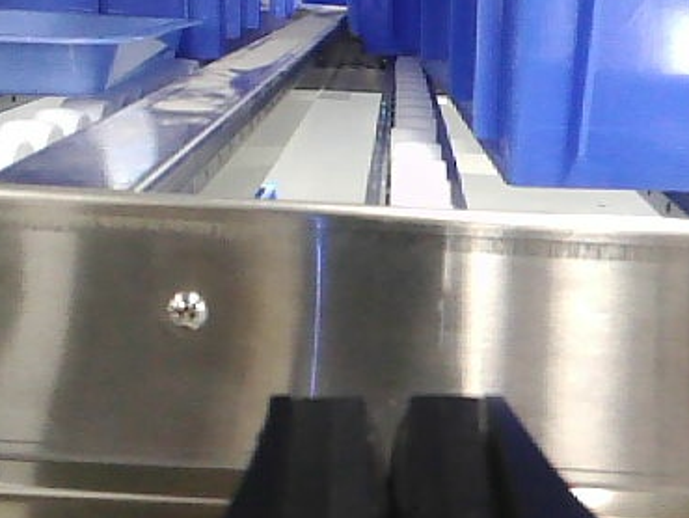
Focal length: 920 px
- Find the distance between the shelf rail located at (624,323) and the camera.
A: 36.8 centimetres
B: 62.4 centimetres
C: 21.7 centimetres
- C
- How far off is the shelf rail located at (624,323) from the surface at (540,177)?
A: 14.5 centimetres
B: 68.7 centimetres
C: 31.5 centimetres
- A
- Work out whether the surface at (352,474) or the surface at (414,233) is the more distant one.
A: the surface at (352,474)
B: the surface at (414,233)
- B
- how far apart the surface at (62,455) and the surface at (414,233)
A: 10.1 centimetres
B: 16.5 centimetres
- A
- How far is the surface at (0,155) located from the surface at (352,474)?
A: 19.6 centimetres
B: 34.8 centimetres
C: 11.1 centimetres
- B
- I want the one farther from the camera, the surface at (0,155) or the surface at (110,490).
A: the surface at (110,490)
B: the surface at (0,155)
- B
